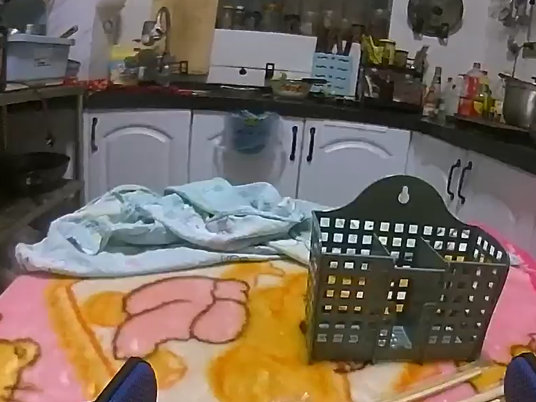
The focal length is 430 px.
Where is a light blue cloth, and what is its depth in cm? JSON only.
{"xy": [134, 231], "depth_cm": 52.8}
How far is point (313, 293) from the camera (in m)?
0.355
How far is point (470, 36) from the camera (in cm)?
195.2
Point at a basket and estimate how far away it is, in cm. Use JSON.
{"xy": [406, 280], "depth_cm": 35.8}
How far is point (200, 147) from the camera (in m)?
1.477
